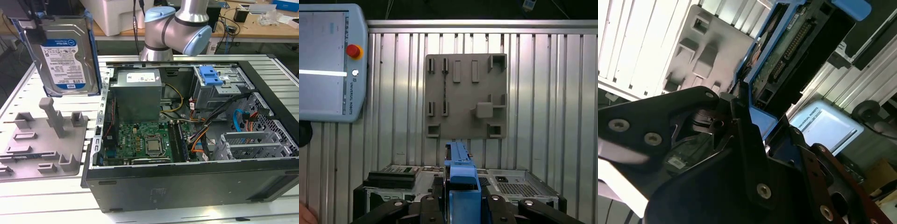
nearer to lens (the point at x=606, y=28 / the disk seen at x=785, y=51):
the disk seen at x=785, y=51
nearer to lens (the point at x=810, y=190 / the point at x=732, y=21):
the point at x=810, y=190
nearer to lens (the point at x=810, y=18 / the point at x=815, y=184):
the point at x=815, y=184
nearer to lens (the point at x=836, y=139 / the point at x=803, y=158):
the point at x=803, y=158
